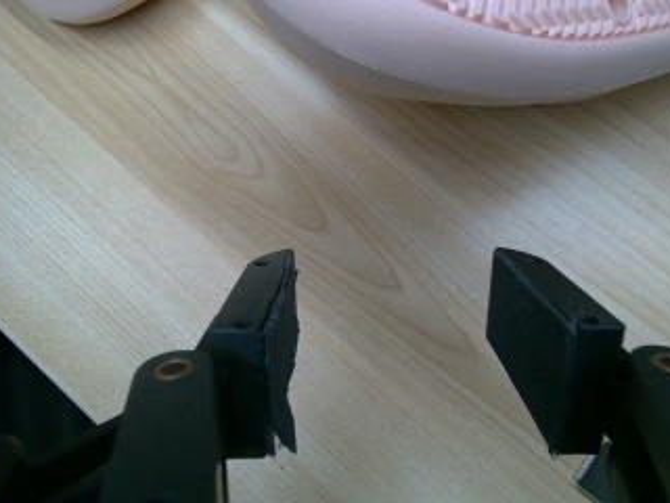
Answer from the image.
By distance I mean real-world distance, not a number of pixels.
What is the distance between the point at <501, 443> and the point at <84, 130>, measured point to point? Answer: 22.0 cm
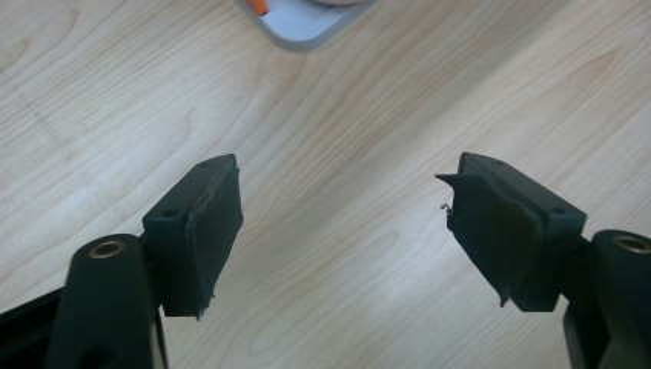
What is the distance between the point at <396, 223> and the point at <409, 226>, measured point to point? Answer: 0.8 cm
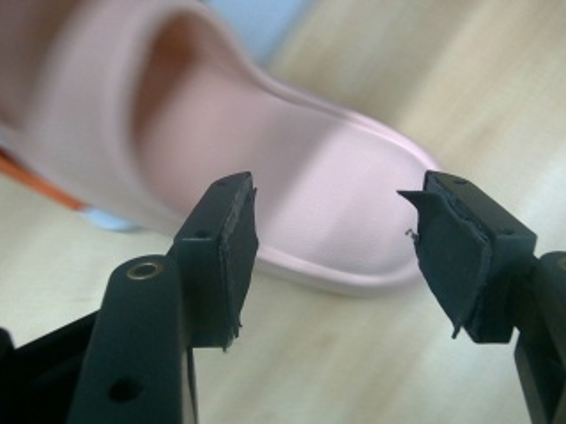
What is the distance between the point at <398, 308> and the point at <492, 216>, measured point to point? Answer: 12.1 cm
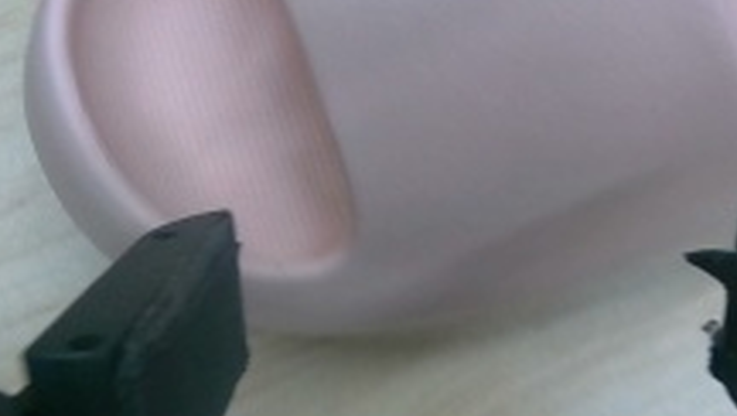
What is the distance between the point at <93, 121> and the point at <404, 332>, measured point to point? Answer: 8.5 cm
